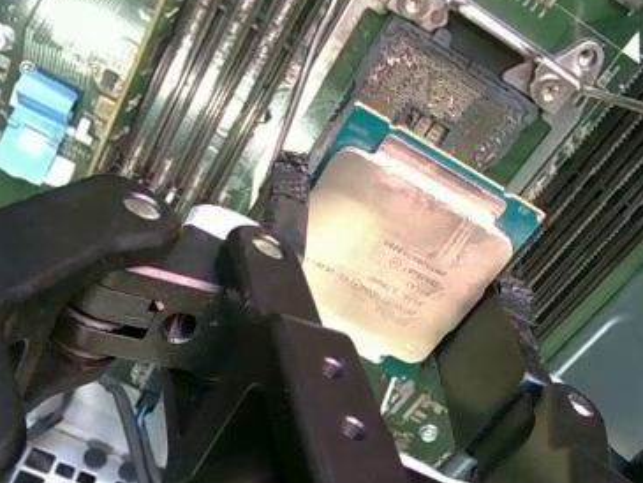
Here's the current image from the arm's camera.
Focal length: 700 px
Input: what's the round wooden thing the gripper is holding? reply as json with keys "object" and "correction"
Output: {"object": "cpu", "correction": "it isn't round or wooden, it's a squarish chip with a shiny metal top"}
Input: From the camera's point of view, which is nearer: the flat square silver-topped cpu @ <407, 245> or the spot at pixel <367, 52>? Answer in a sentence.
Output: Measured from the camera, the closer of the flat square silver-topped cpu @ <407, 245> and the spot at pixel <367, 52> is the flat square silver-topped cpu @ <407, 245>.
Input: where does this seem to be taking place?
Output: inside an open computer, over its motherboard
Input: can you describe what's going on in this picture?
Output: a black robotic gripper is holding a computer processor with a shiny metal top close to an open socket on a green circuit board. there are long rows of slots on both sides of the socket, and a metal bracket near the top.
